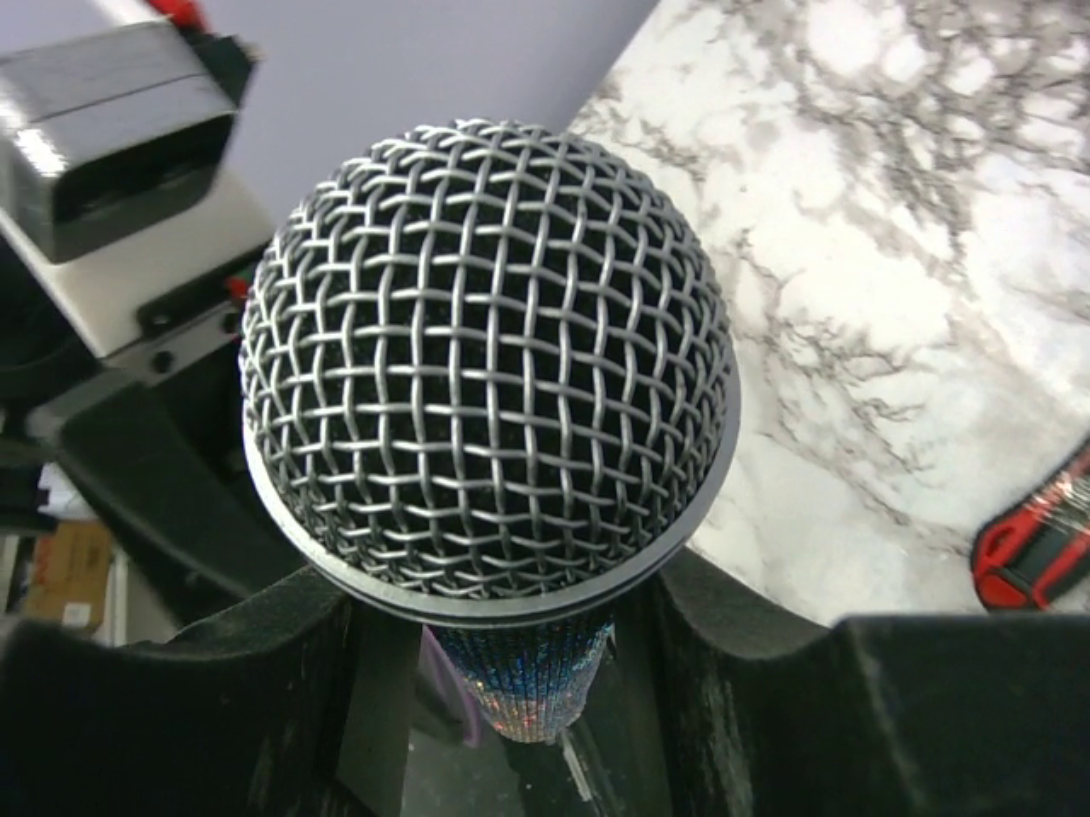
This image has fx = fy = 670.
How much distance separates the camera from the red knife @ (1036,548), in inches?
About 11.2 in from the camera.
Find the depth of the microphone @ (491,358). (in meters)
0.069 m from the camera.
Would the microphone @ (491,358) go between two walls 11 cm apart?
yes
